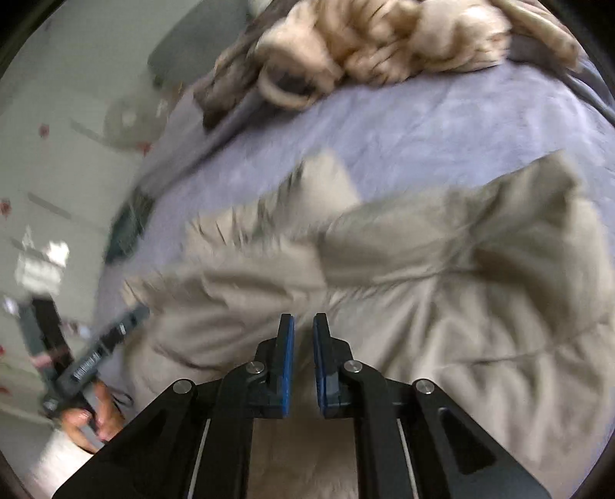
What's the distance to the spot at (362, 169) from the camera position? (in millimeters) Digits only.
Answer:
224
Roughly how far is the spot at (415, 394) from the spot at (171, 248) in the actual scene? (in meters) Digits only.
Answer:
0.449
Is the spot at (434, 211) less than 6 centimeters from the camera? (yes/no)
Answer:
no
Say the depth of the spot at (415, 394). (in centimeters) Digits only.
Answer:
6.1
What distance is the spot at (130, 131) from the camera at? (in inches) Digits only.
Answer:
52.0
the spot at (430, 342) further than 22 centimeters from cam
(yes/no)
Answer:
no
